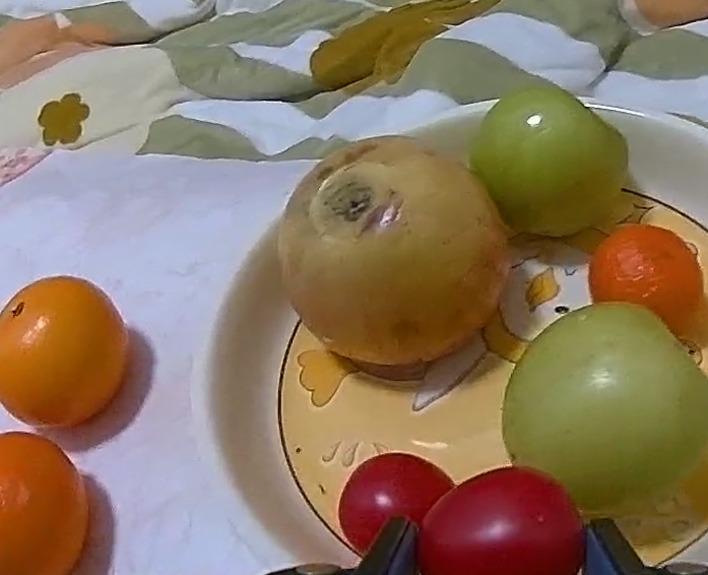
Depth difference? the spot at [169, 212] vs. the spot at [479, 356]. In inches, please. Tell me briefly. -> The spot at [169, 212] is 4 inches farther back.
Measure how much further back the spot at [468, 248] is relative to the spot at [389, 564]. In inches, please. Tell me briefly. -> Estimated 4 inches.
For the spot at [158, 191] and the spot at [586, 178], whose distance to the camera is larger? Tell me briefly. -> My answer is the spot at [158, 191].
I need the actual distance from the spot at [389, 564] to the spot at [479, 356], not the on-screen one. In inches, please. Tell me briefly. -> My estimate is 5 inches.
